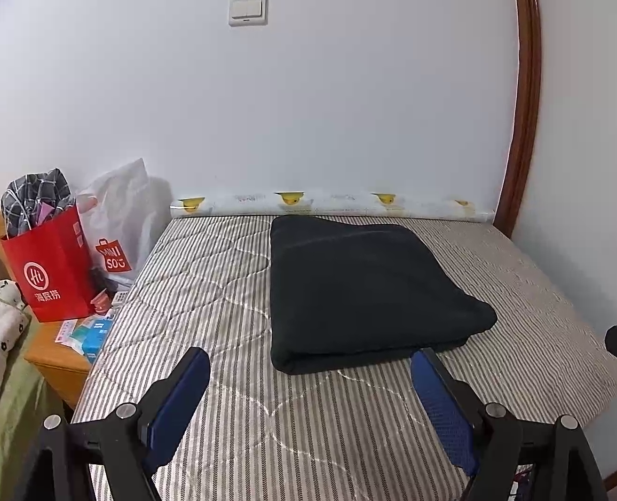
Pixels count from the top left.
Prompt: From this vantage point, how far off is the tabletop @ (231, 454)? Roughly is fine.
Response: 0.22m

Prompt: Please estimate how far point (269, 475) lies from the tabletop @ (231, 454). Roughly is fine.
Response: 0.04m

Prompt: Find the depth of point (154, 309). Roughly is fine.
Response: 0.39m

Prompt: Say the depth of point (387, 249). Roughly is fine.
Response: 0.45m

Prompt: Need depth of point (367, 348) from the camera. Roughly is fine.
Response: 0.30m

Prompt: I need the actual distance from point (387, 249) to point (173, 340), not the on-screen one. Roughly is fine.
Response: 0.35m

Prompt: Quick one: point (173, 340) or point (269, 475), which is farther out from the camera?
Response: point (173, 340)

